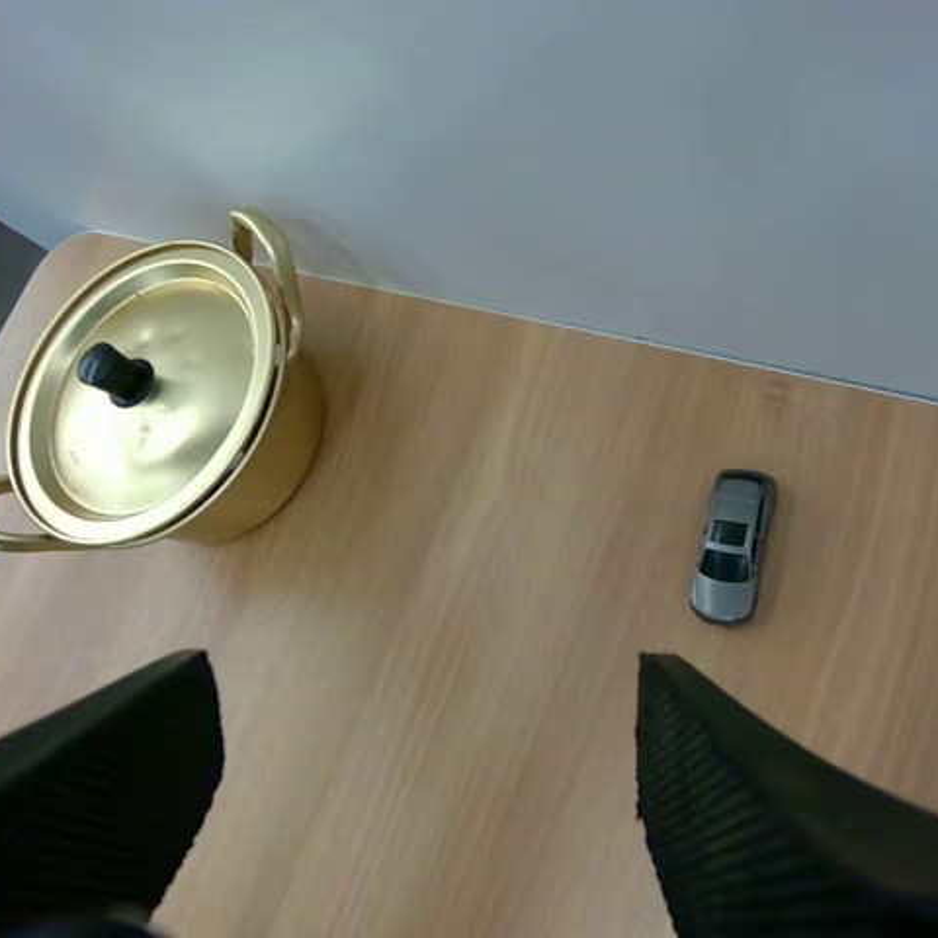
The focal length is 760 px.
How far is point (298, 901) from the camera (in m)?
0.349
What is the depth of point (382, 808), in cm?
34.9
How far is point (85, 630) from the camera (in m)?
0.448
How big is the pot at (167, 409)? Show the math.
True size ~ 16.6 cm
Opposite edges: (8, 423), (308, 359)
Size in the image = sqrt((308 - 8)**2 + (423 - 359)**2) = 307 px
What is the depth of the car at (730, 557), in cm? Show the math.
True size ~ 6.3 cm
Opposite edges: (718, 622), (746, 472)
Size in the image = sqrt((746 - 718)**2 + (622 - 472)**2) = 153 px
Distance from the camera = focal length * true size / size in the image = 760 * 6.3 / 153 = 31.3 cm
